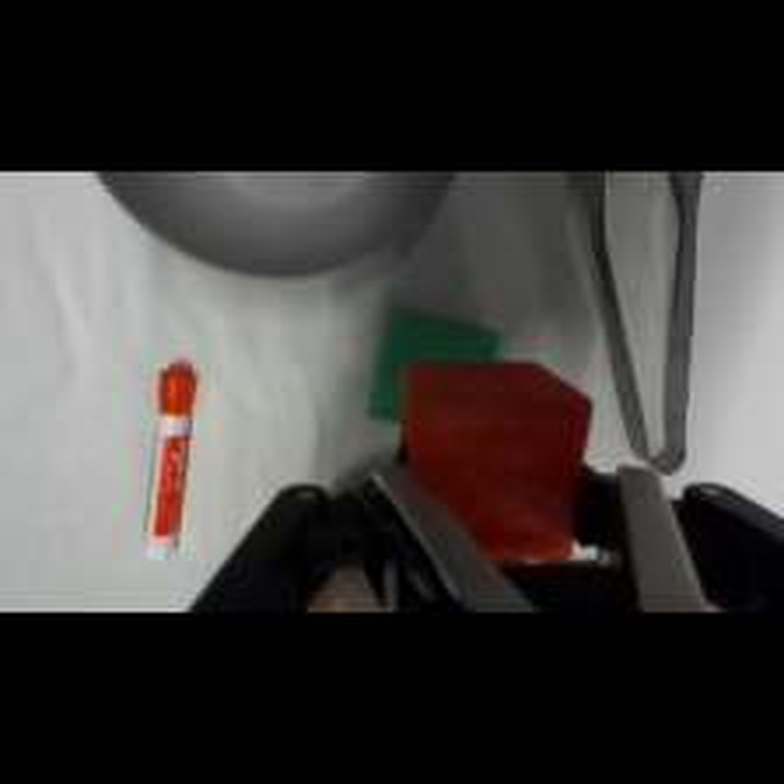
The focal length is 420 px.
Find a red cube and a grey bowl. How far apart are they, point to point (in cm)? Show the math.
Red cube: pixel (495, 456), depth: about 12.3 cm
Grey bowl: pixel (281, 218), depth: about 23.6 cm
Offset in the image plane: about 14.9 cm
Depth offset = 23.6 - 12.3 = 11.3 cm
Straight-line distance = sqrt(offset in the image plane^2 + depth offset^2) = sqrt(14.9^2 + 11.3^2) = 18.7 cm
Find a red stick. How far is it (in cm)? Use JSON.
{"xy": [169, 460], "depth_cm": 25.7}
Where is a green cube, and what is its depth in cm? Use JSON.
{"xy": [418, 351], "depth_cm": 20.2}
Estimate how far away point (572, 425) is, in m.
0.12
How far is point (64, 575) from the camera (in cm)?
28.7
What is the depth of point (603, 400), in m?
0.26
